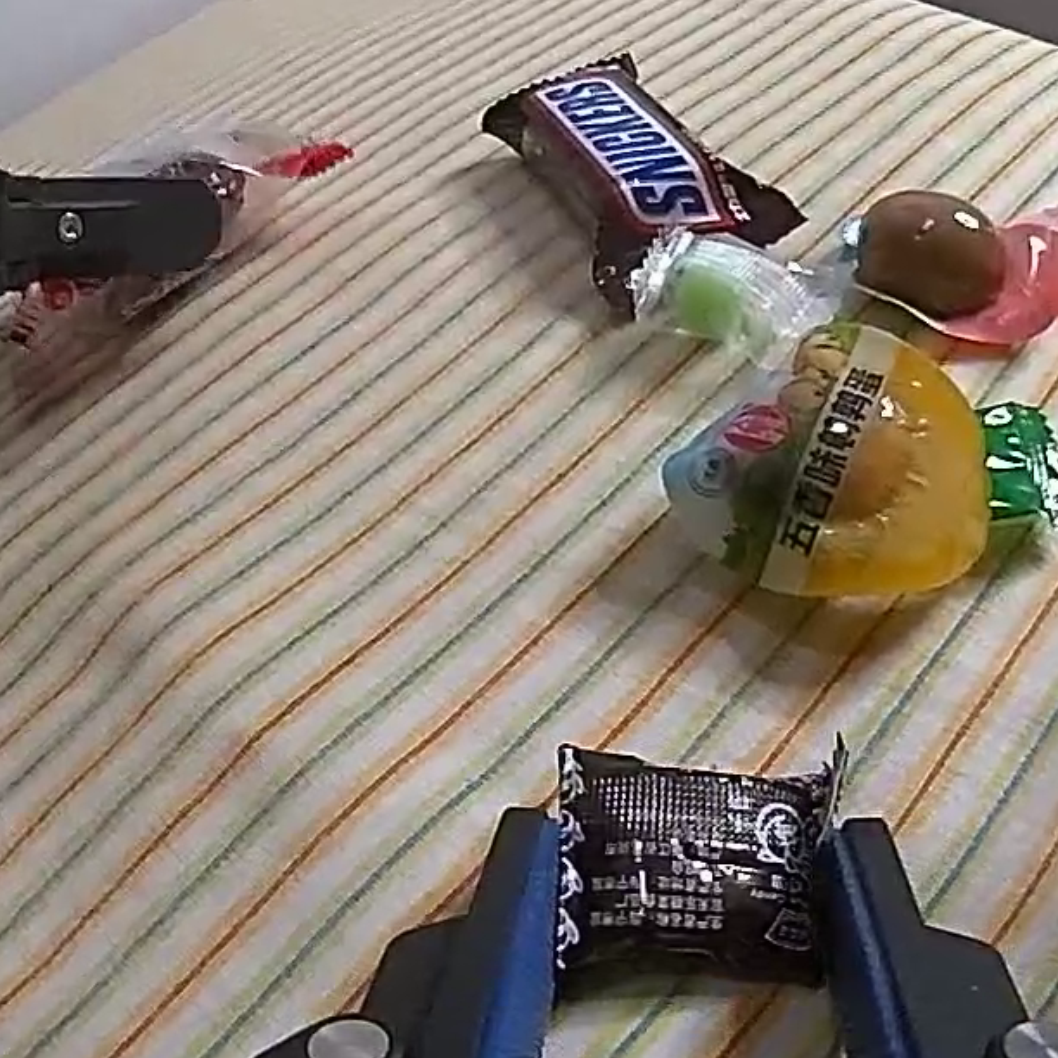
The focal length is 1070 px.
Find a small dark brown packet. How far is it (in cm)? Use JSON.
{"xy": [688, 877], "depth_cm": 11.5}
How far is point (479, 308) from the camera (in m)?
0.198
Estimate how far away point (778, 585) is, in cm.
14.3
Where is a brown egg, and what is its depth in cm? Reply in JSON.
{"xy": [936, 246], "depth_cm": 18.0}
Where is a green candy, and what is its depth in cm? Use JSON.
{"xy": [716, 287], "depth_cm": 17.7}
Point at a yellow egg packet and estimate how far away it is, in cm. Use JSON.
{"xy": [865, 488], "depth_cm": 14.2}
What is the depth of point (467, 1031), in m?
0.078
